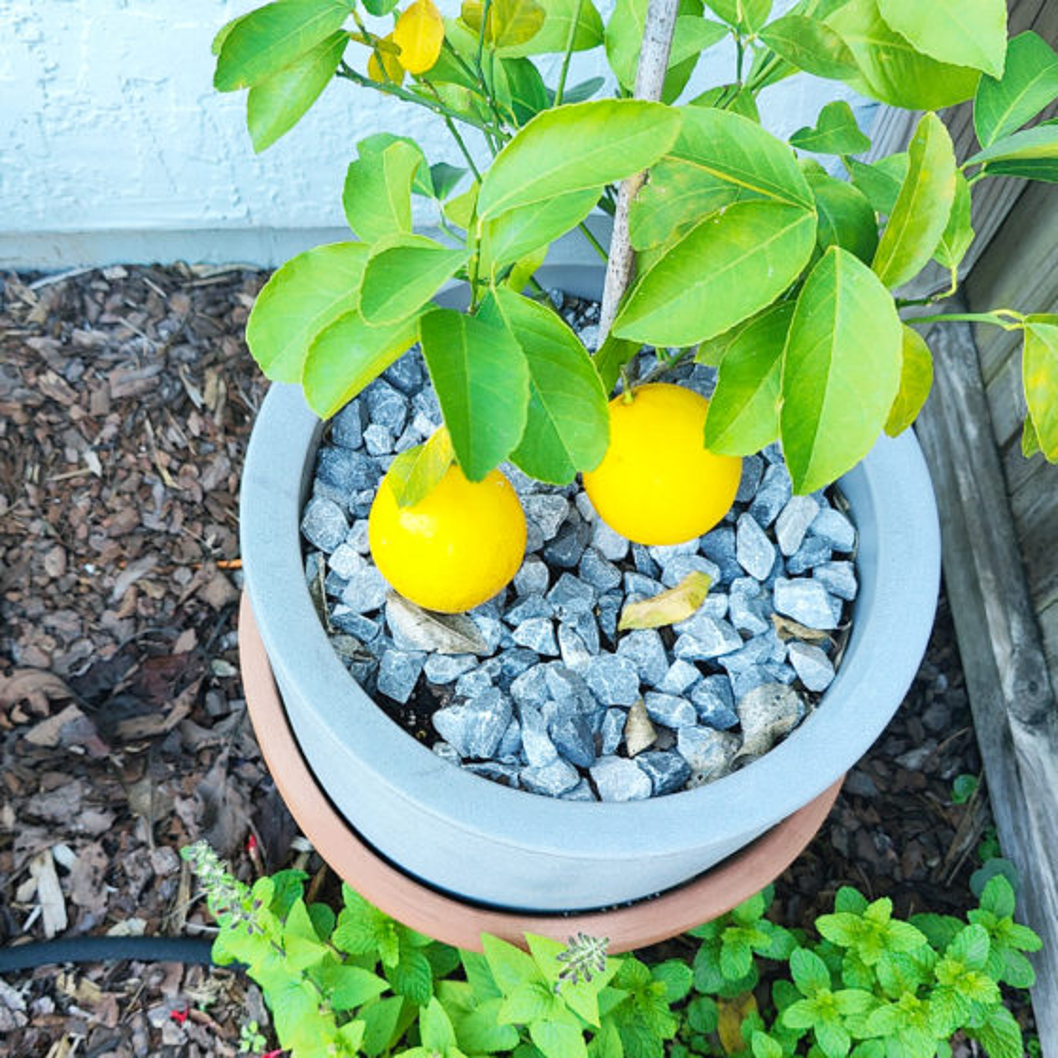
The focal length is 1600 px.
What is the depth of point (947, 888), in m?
1.094
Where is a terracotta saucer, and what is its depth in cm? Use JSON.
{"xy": [477, 917], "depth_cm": 88.0}
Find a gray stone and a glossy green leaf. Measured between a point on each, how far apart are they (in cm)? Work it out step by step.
Gray stone: pixel (475, 724), depth: about 80.9 cm
Glossy green leaf: pixel (837, 371), depth: about 61.7 cm
Gap in the image plane: about 21.6 cm
Depth gap = 80.9 - 61.7 = 19.2 cm
Total distance = sqrt(gap in the image plane^2 + depth gap^2) = sqrt(21.6^2 + 19.2^2) = 28.9 cm
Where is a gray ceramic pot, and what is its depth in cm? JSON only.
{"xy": [543, 828], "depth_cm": 74.4}
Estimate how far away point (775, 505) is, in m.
0.882
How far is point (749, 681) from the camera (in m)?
0.844
